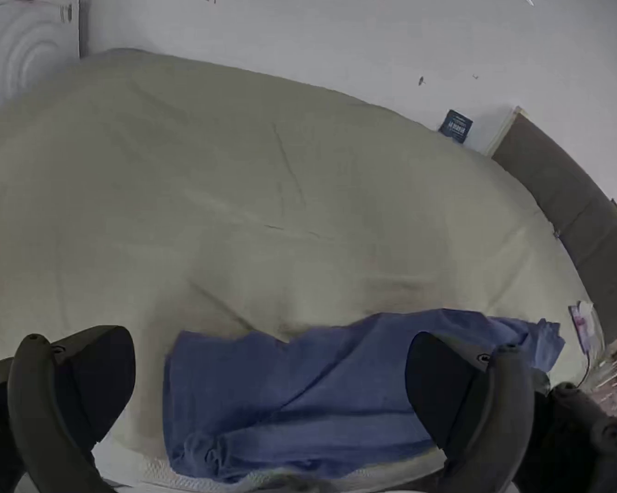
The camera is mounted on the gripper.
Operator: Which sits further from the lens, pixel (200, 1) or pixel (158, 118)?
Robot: I'd go with pixel (200, 1).
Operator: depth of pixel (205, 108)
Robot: Its depth is about 522 millimetres.
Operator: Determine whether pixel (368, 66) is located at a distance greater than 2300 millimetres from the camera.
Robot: no
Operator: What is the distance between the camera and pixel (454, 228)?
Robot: Roughly 543 millimetres from the viewpoint.
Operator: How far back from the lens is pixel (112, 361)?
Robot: Depth: 66 millimetres.
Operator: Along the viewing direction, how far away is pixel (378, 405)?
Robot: About 258 millimetres from the camera.
